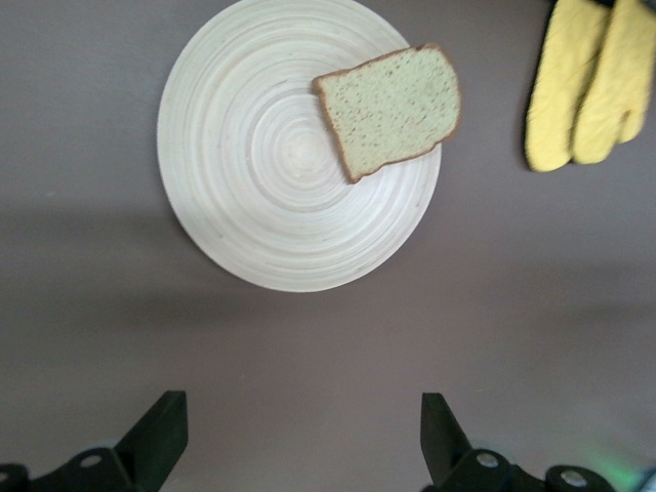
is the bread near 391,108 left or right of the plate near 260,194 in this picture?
right

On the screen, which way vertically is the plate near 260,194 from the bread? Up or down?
down

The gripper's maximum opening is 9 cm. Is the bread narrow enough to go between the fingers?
No.

